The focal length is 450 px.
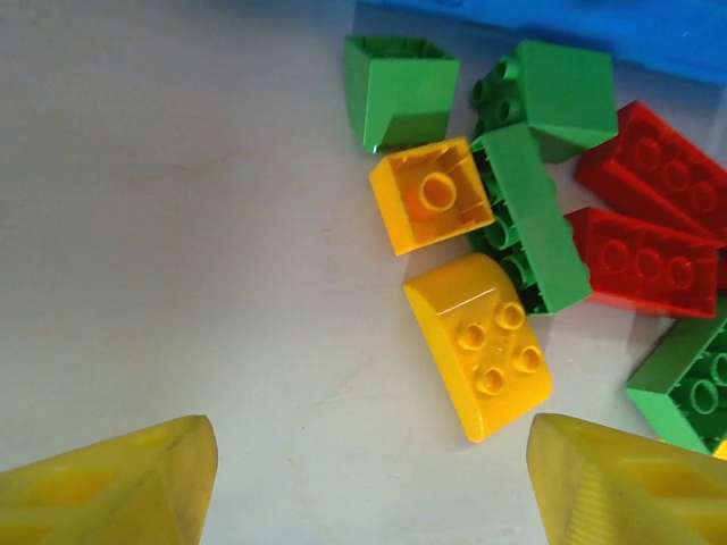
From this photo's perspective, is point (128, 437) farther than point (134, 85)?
No

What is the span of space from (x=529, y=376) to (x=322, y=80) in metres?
0.131

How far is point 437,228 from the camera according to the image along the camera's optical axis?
15.1 cm

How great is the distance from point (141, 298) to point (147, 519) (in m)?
0.087

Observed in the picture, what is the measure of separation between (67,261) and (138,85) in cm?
6.2

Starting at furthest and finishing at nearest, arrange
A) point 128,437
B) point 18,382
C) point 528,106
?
1. point 528,106
2. point 18,382
3. point 128,437

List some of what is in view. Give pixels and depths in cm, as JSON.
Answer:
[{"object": "long green brick", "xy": [528, 216], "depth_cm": 14.7}]

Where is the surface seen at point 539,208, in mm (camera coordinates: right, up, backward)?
(58, 21, -149)

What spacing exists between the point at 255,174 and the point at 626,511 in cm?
13.8

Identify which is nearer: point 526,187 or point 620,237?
point 526,187

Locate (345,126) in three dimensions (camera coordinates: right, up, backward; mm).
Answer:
(-7, 54, -167)

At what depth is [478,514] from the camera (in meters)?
0.163

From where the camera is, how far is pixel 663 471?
70mm

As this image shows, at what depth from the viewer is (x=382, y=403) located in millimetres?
158

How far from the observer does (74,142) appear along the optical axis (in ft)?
0.463

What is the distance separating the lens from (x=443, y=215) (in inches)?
6.00

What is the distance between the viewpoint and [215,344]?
0.477ft

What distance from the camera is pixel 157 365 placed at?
14.0 centimetres
